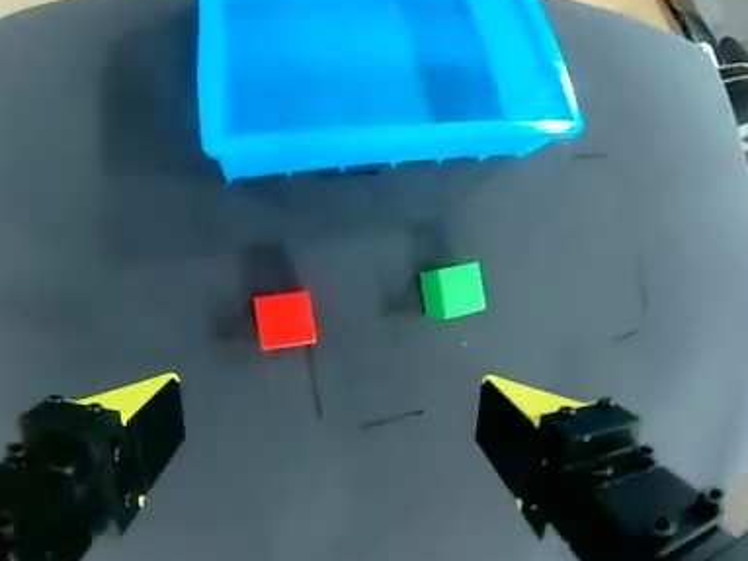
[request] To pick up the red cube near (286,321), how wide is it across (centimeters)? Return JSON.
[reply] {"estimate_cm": 3.1}
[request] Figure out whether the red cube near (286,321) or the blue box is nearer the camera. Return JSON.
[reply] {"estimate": "red cube"}
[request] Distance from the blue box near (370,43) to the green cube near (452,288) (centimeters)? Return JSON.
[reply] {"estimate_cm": 18.1}
